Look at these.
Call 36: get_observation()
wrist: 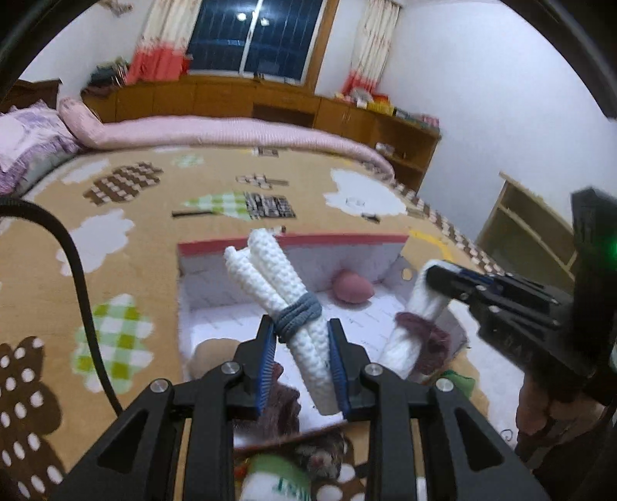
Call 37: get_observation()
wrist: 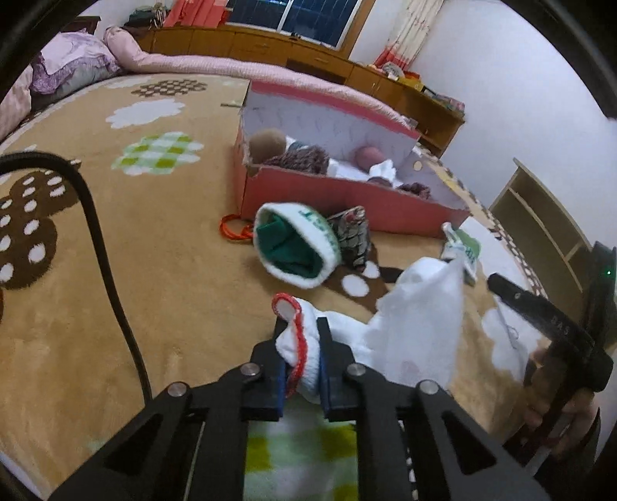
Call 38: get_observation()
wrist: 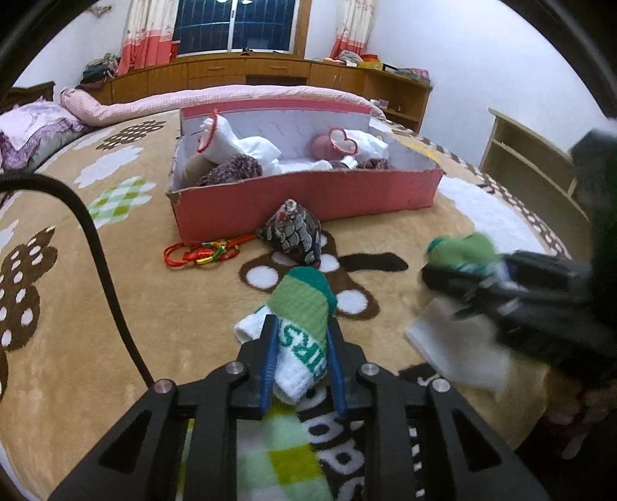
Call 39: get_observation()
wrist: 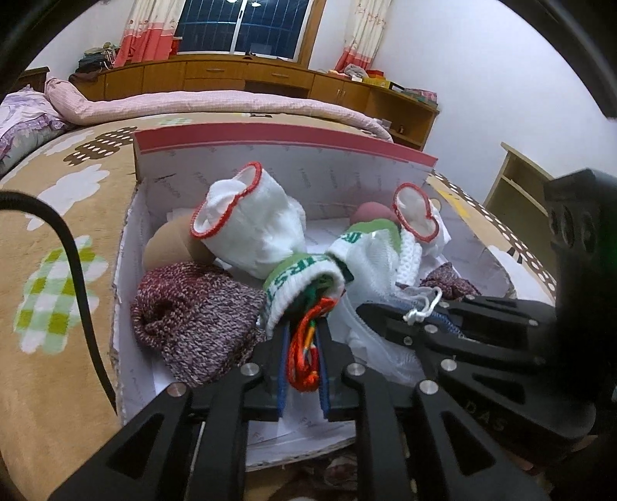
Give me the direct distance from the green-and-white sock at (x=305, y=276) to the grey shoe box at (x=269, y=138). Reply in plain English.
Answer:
The green-and-white sock at (x=305, y=276) and the grey shoe box at (x=269, y=138) sit about 0.108 m from each other.
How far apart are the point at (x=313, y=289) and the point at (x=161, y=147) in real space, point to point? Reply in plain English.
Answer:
The actual distance between the point at (x=313, y=289) and the point at (x=161, y=147) is close to 0.132 m.
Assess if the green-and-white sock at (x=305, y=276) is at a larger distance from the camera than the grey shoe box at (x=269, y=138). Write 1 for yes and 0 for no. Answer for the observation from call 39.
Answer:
0
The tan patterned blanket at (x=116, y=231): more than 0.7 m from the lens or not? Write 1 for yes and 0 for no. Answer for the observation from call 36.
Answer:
0
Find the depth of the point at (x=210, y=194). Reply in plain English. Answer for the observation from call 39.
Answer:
The camera is separated from the point at (x=210, y=194) by 0.120 m.
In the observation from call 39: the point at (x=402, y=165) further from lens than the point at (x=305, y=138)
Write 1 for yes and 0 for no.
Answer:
1
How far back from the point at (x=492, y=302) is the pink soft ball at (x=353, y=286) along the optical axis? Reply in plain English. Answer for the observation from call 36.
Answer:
The distance from the camera to the pink soft ball at (x=353, y=286) minus the distance to the point at (x=492, y=302) comes out to 0.172 m.
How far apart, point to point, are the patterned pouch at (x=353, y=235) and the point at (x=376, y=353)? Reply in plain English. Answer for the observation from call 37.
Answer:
The distance of the patterned pouch at (x=353, y=235) from the point at (x=376, y=353) is about 0.087 m.
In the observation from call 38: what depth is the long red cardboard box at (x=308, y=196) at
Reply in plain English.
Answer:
Seen from the camera, the long red cardboard box at (x=308, y=196) lies at a depth of 0.176 m.
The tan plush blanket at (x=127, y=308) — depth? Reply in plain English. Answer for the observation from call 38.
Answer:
The estimated depth of the tan plush blanket at (x=127, y=308) from the camera is 0.125 m.
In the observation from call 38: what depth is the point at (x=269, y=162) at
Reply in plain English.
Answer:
Measured from the camera, the point at (x=269, y=162) is 0.192 m away.
